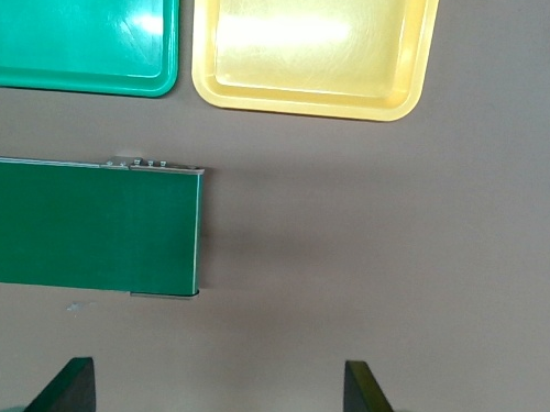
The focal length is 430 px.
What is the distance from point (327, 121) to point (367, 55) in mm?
89

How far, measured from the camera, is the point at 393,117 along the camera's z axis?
0.511m

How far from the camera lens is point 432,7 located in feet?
1.571

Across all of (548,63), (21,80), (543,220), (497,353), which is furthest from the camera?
(497,353)

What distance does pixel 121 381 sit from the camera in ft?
2.035

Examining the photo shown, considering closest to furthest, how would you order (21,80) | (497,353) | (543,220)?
(21,80), (543,220), (497,353)

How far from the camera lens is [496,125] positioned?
546mm

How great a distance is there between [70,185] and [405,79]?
1.322 ft

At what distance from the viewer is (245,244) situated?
0.571 m

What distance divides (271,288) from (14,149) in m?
0.380

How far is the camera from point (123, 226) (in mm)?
482

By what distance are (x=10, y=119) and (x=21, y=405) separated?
43.8 centimetres

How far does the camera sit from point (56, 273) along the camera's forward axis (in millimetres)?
490

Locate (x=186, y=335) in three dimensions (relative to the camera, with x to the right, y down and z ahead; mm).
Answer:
(-128, 188, 604)

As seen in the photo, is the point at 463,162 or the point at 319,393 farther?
the point at 319,393

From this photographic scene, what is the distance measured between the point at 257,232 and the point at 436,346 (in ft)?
1.038

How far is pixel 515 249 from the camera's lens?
59.4cm

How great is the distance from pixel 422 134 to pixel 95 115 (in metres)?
0.408

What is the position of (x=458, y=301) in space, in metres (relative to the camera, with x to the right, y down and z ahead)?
(0.258, 0.136, 0.611)

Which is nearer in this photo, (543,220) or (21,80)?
(21,80)

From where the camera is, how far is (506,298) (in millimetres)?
613

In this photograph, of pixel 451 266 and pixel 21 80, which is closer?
pixel 21 80

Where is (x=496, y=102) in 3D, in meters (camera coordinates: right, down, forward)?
(0.272, -0.127, 0.538)
